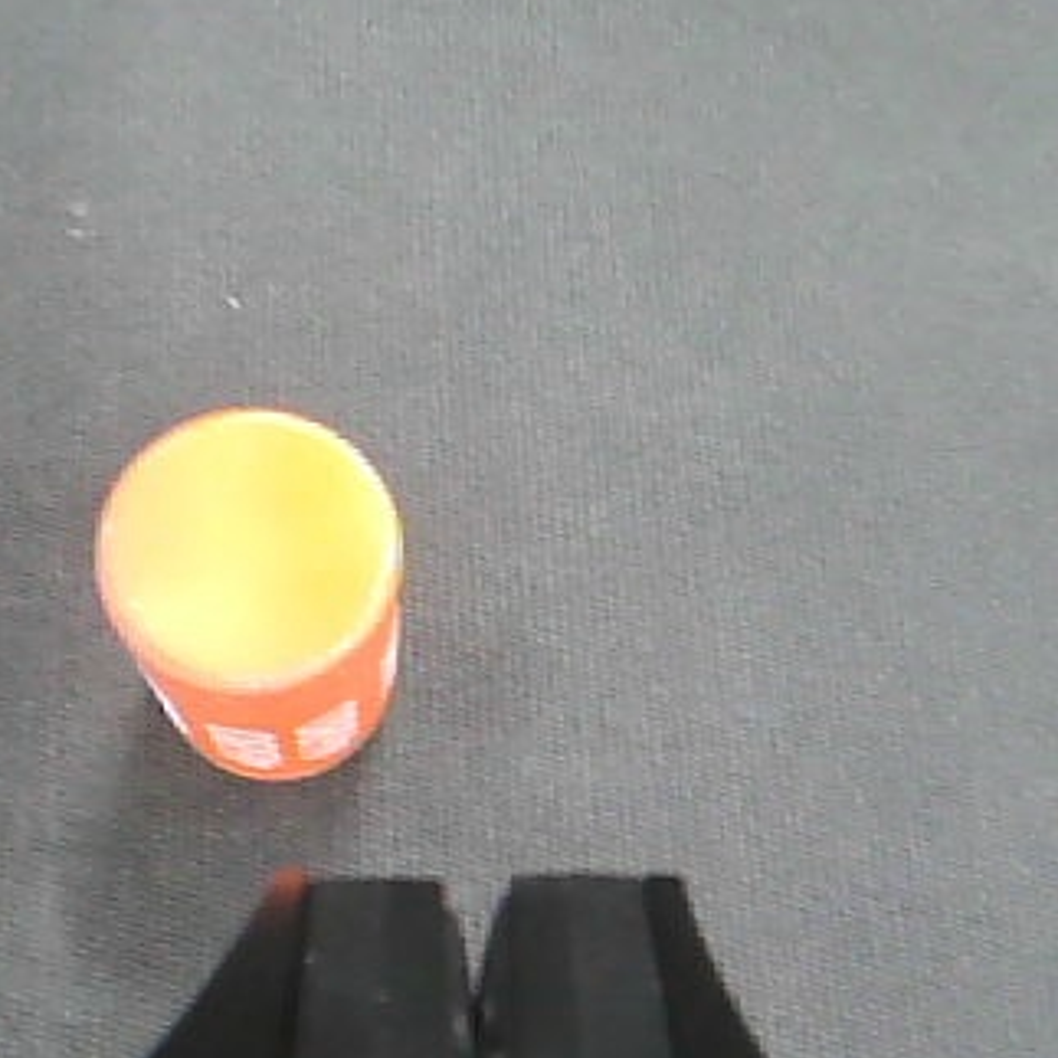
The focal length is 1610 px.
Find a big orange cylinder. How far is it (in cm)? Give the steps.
Location: (247, 529)
Endpoints: (103, 594), (397, 594)
Size in pixels = 397 - 103 = 294 px
True size ≈ 4.4 cm
Depth = focal length * true size / size in pixels = 1610 * 4.4 / 294 = 24.1 cm
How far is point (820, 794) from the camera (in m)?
0.313
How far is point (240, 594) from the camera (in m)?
0.241
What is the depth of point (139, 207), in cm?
34.7
